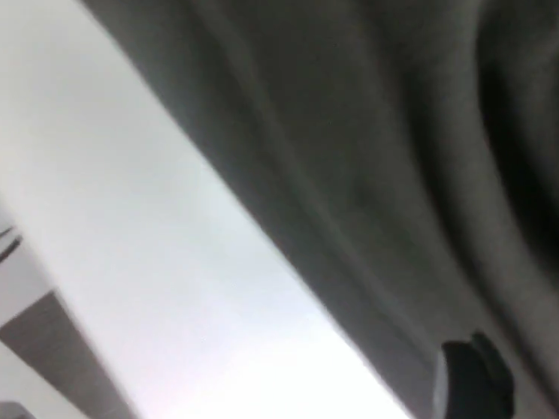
> Tell me how far into the scene the spot at [79, 78] sits, measured from the camera. Give it in centimeters. Leave out the unit.
19.2
> How far from the camera would you say the spot at [96, 100] is? Give it in centimeters. Leave out the unit.
19.4
> Checking: how far is the spot at [67, 34] from my camera right now? Give it in centimeters. Leave out the unit.
18.8
> How far from the camera would you say the spot at [127, 146] is? Give it in centimeters. Leave out the unit.
19.8
> Tell me the distance between the camera and the spot at [164, 251]. Give it in centimeters. Leave out the unit.
20.9
> When you look at this picture and think about how far things are from the camera, which would you say is nearer, the spot at [28, 394] or the spot at [61, 209]?
spot at [61, 209]
> Based on this photo, what's the distance between the spot at [164, 251] and the spot at [79, 78]? Give it in centimeters. Leave out the unit.
5.5
> Using depth, how far is the spot at [28, 394] from the spot at [61, 209]? Give it in centimeters. Leave out the unit.
16.3
